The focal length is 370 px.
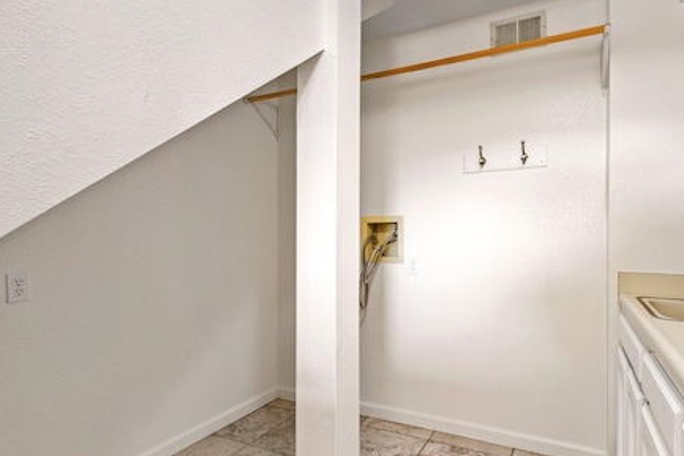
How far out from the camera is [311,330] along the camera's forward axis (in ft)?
4.65

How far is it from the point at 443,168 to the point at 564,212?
74cm

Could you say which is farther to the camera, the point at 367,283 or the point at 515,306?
the point at 367,283

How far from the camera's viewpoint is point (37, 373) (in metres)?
1.75

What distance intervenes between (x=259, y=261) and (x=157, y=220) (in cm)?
78

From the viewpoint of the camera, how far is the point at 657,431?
867mm

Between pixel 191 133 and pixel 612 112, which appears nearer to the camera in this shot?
pixel 612 112

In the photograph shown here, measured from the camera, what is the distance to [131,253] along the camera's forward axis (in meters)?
2.09

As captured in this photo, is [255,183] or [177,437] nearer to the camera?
[177,437]

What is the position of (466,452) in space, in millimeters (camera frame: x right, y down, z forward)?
(707, 1254, 1969)

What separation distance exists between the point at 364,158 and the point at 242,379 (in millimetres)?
1715

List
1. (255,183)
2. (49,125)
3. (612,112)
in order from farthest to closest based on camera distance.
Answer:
(255,183) → (612,112) → (49,125)

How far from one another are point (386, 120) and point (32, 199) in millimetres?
1986

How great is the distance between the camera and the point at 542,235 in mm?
1888

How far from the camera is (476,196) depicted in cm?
210

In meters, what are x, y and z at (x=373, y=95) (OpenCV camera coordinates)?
(0.23, -0.87, 2.50)

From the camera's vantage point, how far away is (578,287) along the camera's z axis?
70.4 inches

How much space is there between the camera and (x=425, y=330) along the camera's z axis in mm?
2273

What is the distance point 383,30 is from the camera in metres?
2.42

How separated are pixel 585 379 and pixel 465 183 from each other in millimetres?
1241

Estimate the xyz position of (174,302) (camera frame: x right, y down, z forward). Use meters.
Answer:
(-0.92, 0.43, 2.28)

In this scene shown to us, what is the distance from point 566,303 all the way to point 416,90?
154 cm

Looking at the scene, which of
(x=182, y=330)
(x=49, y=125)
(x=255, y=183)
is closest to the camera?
(x=49, y=125)
